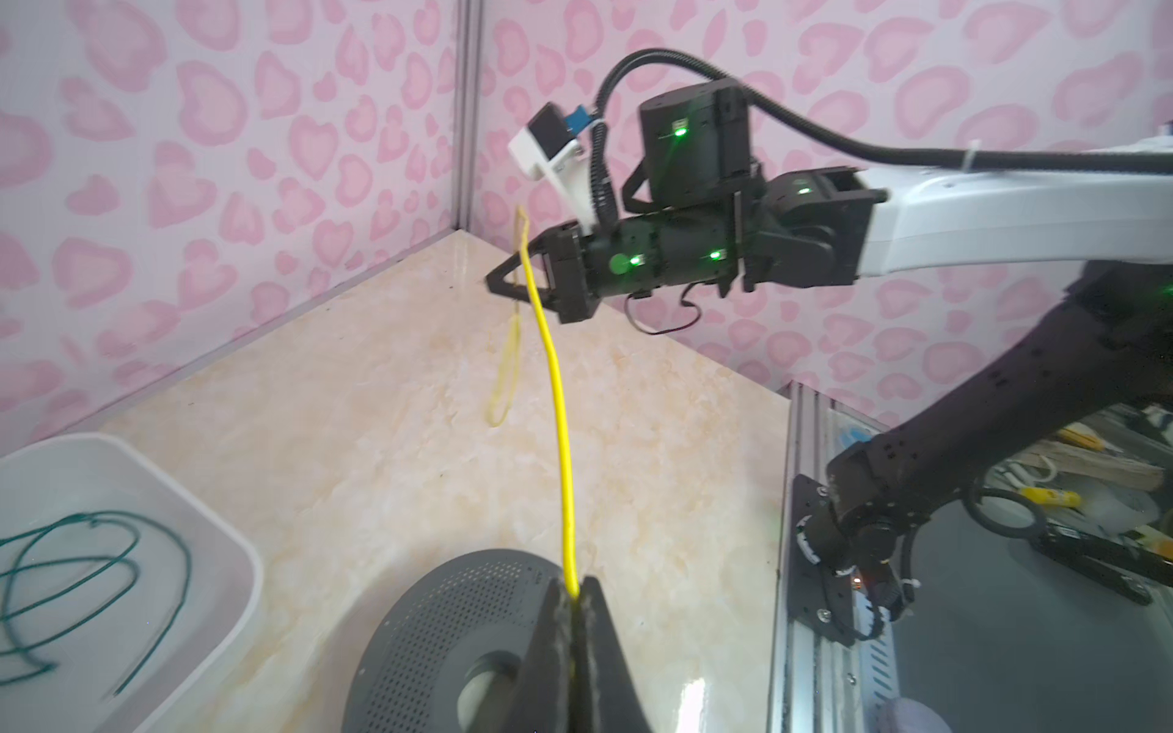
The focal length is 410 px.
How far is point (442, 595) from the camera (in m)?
0.329
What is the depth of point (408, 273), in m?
0.709
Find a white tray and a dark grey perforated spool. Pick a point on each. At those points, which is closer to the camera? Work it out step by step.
White tray: pixel (83, 471), depth ≈ 35.4 cm
Dark grey perforated spool: pixel (462, 619), depth ≈ 32.1 cm
Compare the depths: 32.1 < 35.4
Closer: dark grey perforated spool
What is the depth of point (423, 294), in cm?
68.1
